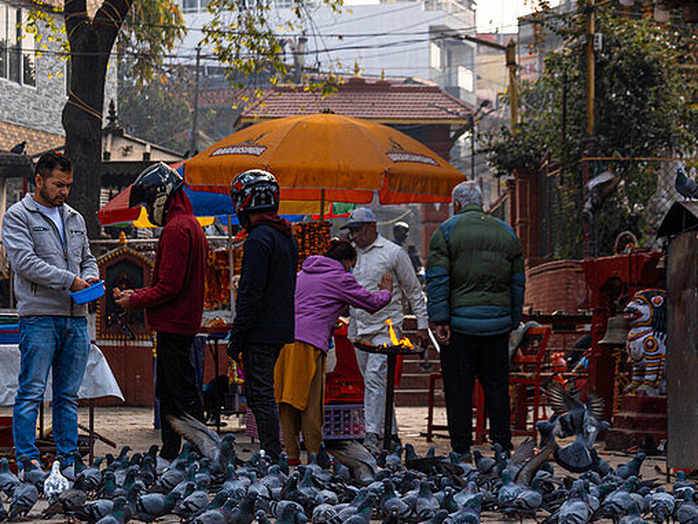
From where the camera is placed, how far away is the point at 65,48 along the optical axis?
1065 inches

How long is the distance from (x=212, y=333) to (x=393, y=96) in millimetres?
35299

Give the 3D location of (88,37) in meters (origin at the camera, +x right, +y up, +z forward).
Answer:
(-3.33, 2.86, 18.61)

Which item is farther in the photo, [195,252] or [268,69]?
[268,69]

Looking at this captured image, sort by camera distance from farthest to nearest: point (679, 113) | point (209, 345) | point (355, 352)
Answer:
1. point (679, 113)
2. point (209, 345)
3. point (355, 352)

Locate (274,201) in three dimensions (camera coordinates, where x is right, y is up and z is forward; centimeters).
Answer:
(-50, 40, 977)

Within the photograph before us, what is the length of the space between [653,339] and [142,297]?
15.7 ft

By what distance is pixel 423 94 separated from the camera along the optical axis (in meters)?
48.6

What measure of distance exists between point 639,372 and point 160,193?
15.8ft

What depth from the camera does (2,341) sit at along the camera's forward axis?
1157cm

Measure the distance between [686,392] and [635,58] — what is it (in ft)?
59.8

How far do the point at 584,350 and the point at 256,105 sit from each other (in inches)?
405

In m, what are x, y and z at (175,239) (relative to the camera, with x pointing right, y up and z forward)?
(-1.16, 0.15, 9.76)

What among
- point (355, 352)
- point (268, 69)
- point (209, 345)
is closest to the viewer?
point (355, 352)

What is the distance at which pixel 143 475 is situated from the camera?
27.8 feet

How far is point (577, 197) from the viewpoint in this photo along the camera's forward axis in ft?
87.9

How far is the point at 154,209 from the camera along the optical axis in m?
10.2

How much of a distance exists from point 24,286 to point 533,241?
21.4 meters

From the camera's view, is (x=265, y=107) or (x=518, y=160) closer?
(x=518, y=160)

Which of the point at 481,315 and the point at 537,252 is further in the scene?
the point at 537,252

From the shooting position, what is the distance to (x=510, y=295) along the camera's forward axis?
10779mm

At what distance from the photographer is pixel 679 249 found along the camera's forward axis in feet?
34.6

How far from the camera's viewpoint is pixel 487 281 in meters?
10.7
